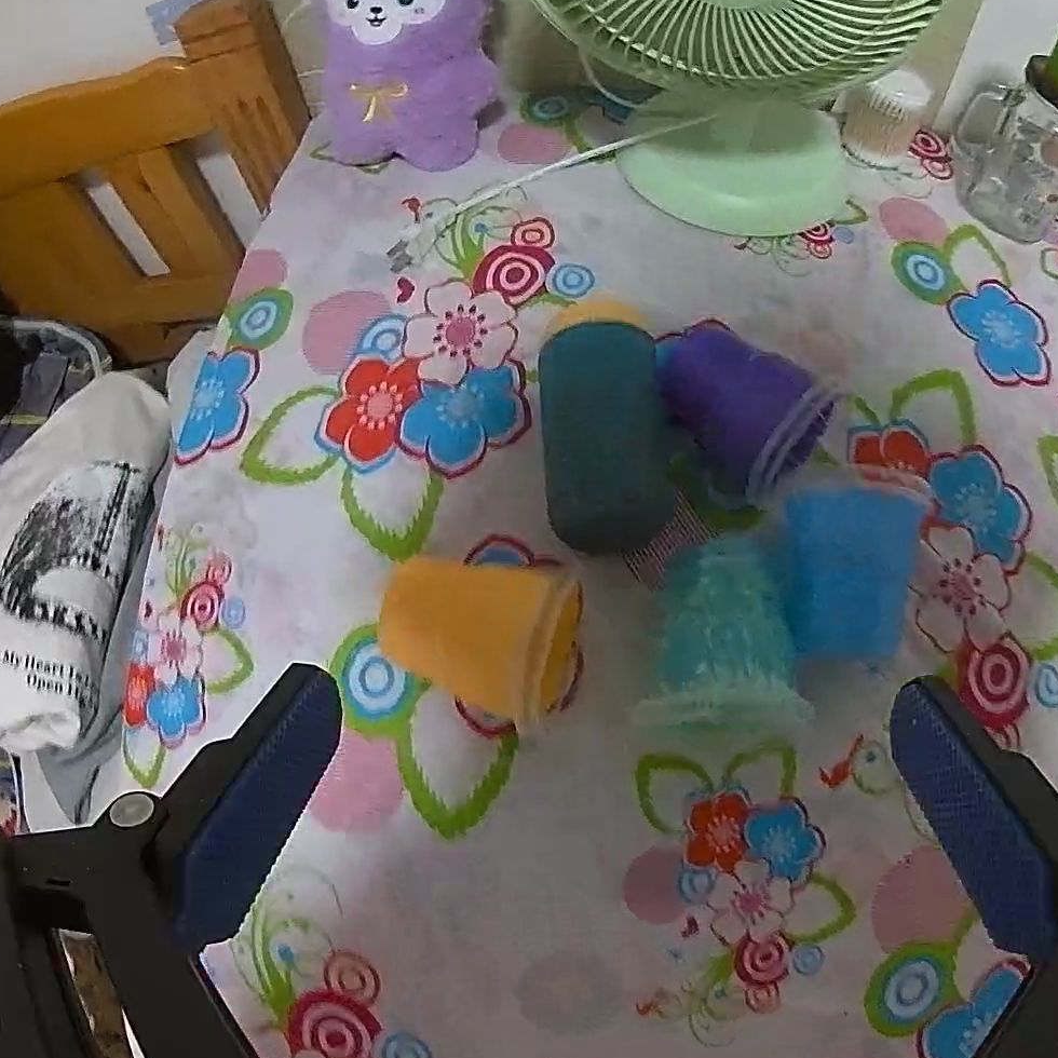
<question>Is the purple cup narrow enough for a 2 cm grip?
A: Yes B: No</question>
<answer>B: No</answer>
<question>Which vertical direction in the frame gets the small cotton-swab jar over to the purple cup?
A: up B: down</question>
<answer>B: down</answer>
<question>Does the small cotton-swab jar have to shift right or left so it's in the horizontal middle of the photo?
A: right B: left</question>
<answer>B: left</answer>
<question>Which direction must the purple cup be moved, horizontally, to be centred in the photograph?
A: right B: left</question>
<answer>B: left</answer>
